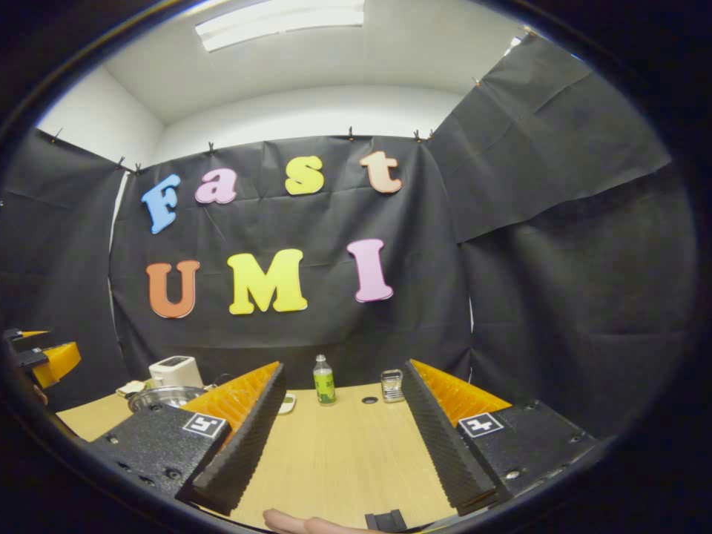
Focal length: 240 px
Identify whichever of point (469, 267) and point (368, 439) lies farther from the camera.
point (469, 267)

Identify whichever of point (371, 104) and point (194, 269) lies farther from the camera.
point (371, 104)

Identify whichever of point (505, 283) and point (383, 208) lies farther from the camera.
point (383, 208)

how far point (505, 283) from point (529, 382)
44.6 centimeters

